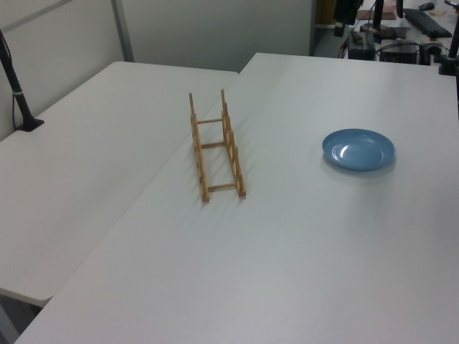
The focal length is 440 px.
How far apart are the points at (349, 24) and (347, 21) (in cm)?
0.9
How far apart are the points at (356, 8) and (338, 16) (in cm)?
11.4
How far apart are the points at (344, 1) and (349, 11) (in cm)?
4.1
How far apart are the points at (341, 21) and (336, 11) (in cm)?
2.5
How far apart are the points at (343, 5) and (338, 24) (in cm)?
5.3
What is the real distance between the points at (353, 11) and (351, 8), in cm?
9.0
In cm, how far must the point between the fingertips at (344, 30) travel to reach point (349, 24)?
4.3
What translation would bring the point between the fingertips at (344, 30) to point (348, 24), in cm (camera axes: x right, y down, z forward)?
1.9, -2.6, 3.0
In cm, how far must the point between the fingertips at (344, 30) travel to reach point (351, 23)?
4.4
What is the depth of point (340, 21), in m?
1.00
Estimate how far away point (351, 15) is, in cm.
109.2
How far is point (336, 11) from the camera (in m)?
0.99
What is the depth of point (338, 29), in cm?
102.6
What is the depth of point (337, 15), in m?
1.01
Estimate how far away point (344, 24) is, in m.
1.02
